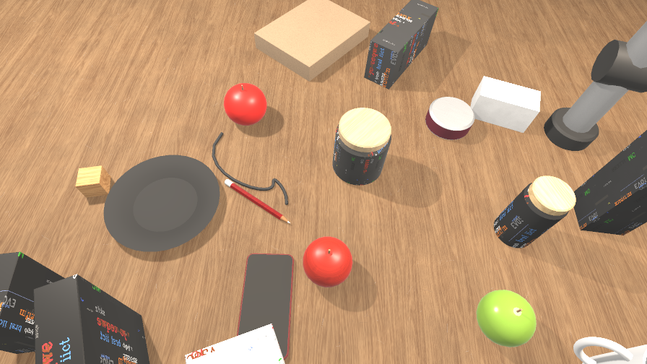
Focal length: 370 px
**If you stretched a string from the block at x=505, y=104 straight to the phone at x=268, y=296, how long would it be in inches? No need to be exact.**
21 inches

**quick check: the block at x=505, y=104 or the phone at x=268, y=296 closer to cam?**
the phone

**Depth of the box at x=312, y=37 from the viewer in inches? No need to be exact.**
31 inches

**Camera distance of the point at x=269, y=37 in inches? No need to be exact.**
31 inches

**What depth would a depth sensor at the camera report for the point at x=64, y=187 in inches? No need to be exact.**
24 inches

